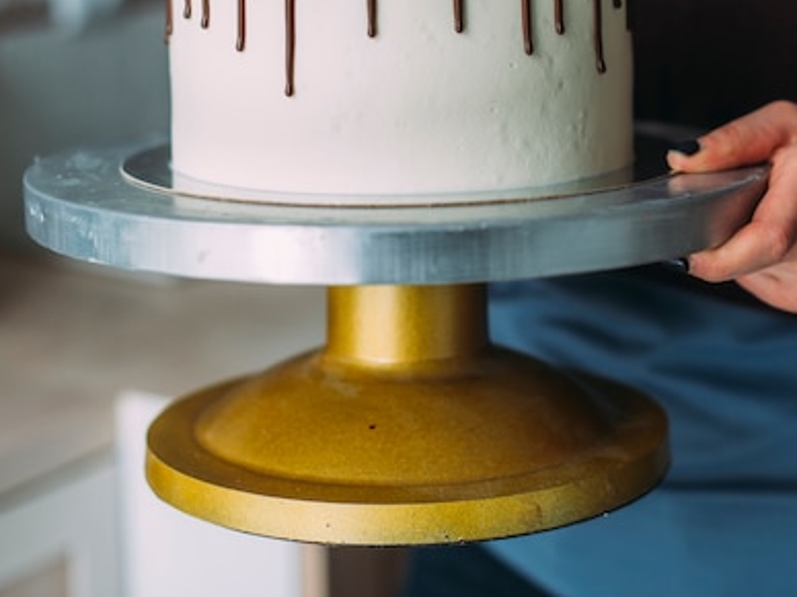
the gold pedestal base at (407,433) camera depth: 108 centimetres
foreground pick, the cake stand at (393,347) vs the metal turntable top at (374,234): The metal turntable top
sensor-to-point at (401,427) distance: 108 centimetres
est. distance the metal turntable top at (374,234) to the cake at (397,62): 11 centimetres
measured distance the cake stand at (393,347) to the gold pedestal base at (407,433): 6 centimetres
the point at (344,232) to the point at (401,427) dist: 13 centimetres
